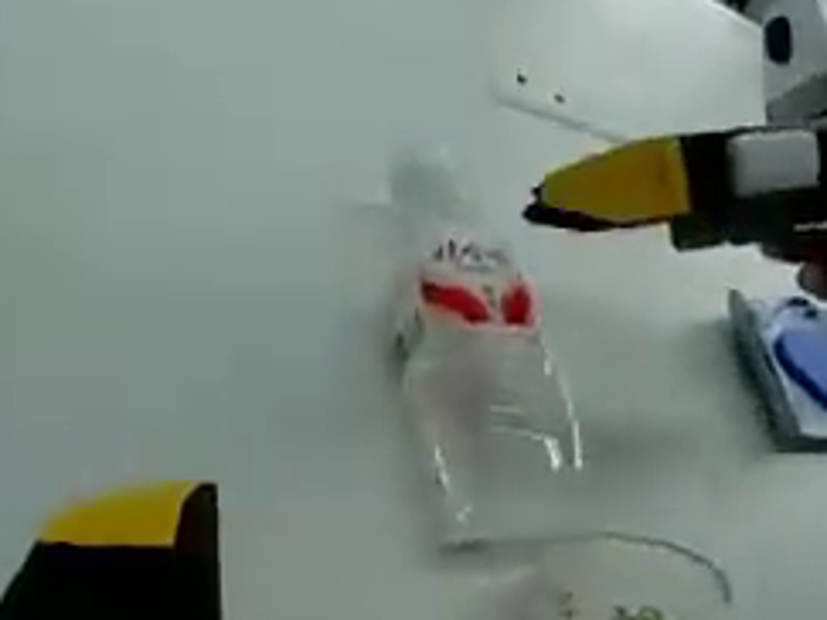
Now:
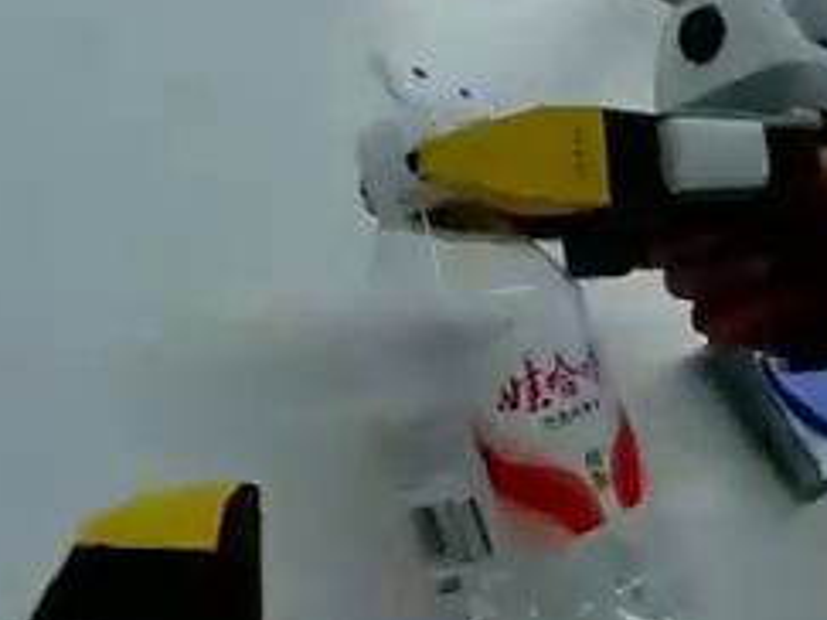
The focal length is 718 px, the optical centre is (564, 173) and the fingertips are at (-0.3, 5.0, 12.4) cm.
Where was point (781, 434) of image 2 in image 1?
[774, 395]
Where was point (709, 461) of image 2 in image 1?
[710, 422]
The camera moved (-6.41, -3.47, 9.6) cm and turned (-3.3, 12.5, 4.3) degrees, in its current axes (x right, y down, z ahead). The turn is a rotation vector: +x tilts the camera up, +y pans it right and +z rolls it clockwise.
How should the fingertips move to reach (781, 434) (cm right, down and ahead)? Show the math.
Match in image 1: (774, 395)
Lens distortion: large, but it mostly cancels out here
Corrected for the turn = (774, 395) rotated by (3.3, -12.5, -4.3) degrees = (623, 333)
Parallax in x = 623 - 781 = -158 px
Pixels from centre = 623 - 564 = 59 px
Depth = (focal length · move right - pixels from centre · move ahead) / parallax = (718 · (-6.41) - 59 · 9.6) / (-158) = (-4602.38 - 566.4) / (-158) = -5168.78 / (-158) = 32.7 cm
Right of the camera ≈ 10.7 cm
Down from the camera ≈ 12.9 cm
From the fingertips = (right, down, depth) - fingertips = (10.7, 12.9, 32.7) - (-0.3, 5.0, 12.4) = (11.0, 7.9, 20.3) cm
Between the fingers? no
